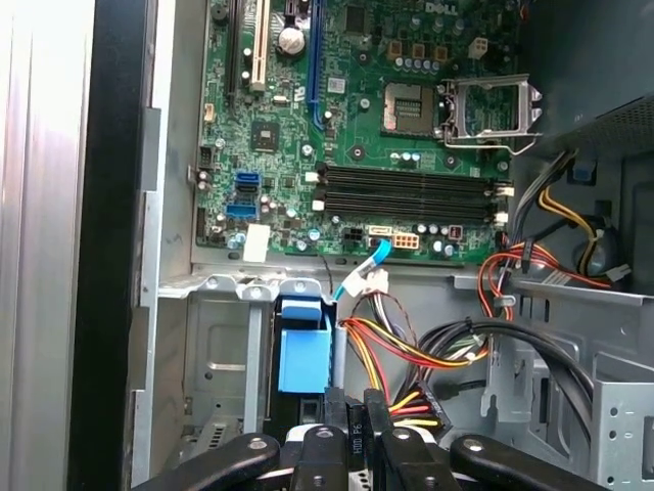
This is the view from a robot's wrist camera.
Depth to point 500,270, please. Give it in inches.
12.8 in, roughly.
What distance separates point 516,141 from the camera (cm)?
Around 30.7 cm.
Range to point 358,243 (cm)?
Close to 31.2 cm.
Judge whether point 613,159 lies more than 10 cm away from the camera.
yes
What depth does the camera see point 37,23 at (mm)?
Depth: 308 mm.
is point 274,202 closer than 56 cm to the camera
yes
